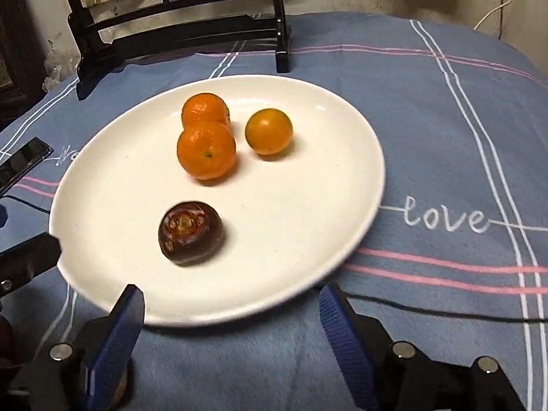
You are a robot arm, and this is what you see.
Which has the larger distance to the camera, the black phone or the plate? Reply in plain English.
The black phone is deeper.
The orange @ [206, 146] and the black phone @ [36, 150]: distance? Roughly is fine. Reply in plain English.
roughly 11 inches
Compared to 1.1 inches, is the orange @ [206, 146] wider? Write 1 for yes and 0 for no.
1
